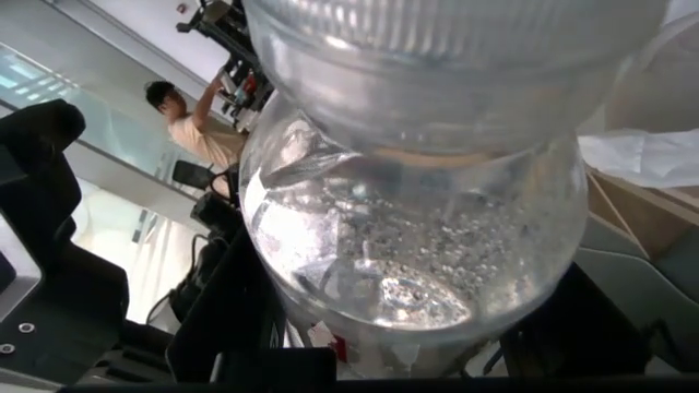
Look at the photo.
In the actual world, the surface at [678, 320] is how far from the surface at [646, 263]?
A. 458 mm
B. 213 mm
C. 312 mm
D. 145 mm
D.
What distance is the surface at [680, 252] from the camera at?
A. 840 mm
B. 241 mm
C. 450 mm
A.
How far from the camera would you say the surface at [644, 287] is?
A. 1808 mm
B. 866 mm
B.
Using depth, how far is the surface at [680, 252] from the surface at [638, 105]?
A. 401 mm
B. 197 mm
C. 573 mm
D. 281 mm
C.
Say how far the surface at [644, 287] is from the surface at [683, 70].
A. 416 mm
B. 622 mm
C. 278 mm
D. 186 mm
B.
What's the depth to the surface at [638, 105]?
A. 859 mm
B. 308 mm
C. 184 mm
D. 514 mm
D.
Report the depth value at the surface at [646, 263].
A. 109 mm
B. 219 mm
C. 884 mm
D. 440 mm
C.
